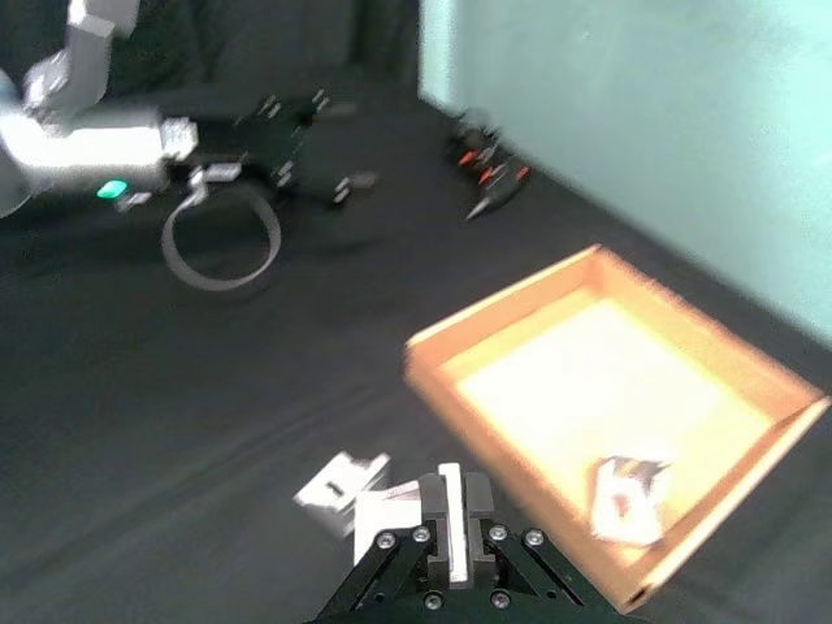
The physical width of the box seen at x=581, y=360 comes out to 20.1 cm.
